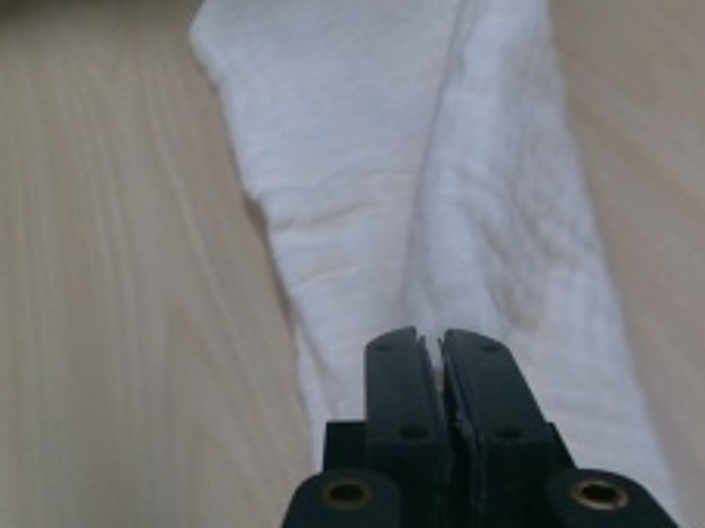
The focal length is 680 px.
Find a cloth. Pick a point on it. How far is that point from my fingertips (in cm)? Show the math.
Where the fingertips would meet: at (425, 383), depth ≈ 11.2 cm
Cloth: at (383, 72), depth ≈ 24.7 cm
Forward = object depth - fingertip depth = 24.7 - 11.2 = 13.5 cm
Right of the fingertips ≈ -0.4 cm
Down from the fingertips ≈ -10.6 cm
Distance = √(forward² + right² + down²) = √(13.5² + (-0.4)² + (-10.6)²) = 17.2 cm
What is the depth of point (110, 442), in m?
0.176
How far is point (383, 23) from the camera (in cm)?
26.6
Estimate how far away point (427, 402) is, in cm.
8.3
